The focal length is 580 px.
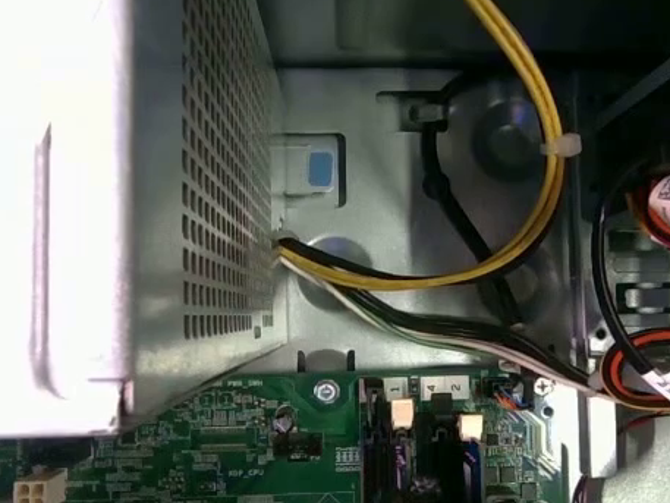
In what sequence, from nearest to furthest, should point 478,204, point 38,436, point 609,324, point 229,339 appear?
point 38,436
point 229,339
point 609,324
point 478,204

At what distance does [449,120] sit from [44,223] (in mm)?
177

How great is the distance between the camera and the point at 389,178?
21.0 cm

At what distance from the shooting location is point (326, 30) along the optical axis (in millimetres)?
187

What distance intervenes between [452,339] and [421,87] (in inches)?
3.62

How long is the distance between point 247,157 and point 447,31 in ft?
0.31

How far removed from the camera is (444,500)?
176mm

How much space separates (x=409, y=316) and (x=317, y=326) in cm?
3.4

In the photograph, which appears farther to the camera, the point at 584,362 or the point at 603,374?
the point at 584,362

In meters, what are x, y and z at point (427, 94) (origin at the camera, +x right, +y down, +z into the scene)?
(0.034, -0.057, 0.212)

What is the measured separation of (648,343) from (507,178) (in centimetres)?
7.9

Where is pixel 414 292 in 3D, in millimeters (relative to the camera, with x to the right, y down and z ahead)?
(28, 14, 203)

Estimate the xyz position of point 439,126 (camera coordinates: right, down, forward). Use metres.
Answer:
(0.037, -0.044, 0.209)

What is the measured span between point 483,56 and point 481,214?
0.180 feet

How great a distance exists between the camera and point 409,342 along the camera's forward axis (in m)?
0.20

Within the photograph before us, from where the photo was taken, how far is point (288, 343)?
0.20 metres

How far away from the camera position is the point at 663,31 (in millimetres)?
177

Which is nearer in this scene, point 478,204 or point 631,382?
point 631,382

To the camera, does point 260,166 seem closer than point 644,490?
Yes

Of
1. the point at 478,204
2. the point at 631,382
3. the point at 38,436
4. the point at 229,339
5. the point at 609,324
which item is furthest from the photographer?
the point at 478,204

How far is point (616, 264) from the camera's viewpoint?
0.20 meters

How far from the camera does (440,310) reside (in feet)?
0.67

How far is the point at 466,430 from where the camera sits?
0.557 ft
